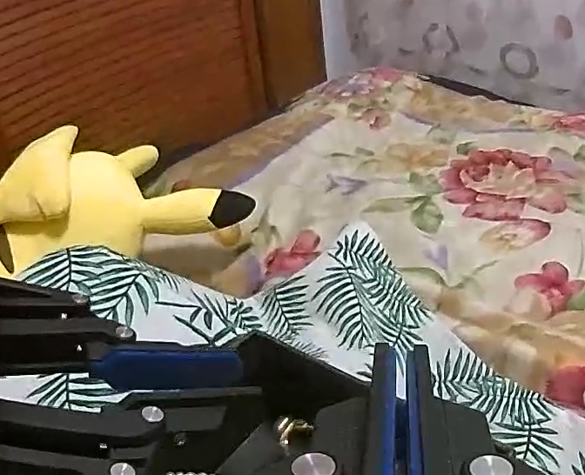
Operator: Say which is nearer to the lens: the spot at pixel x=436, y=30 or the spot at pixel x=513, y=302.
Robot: The spot at pixel x=513, y=302
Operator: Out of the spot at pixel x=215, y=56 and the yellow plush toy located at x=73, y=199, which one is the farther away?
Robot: The spot at pixel x=215, y=56
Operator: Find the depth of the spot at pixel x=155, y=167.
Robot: 1054 mm
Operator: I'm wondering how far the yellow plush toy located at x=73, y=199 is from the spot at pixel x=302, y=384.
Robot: 570 mm
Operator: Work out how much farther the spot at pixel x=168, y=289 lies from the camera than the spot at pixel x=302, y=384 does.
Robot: 146 mm
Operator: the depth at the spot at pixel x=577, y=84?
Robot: 1696 mm
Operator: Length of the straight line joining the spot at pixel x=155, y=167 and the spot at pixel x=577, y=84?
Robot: 1508 mm
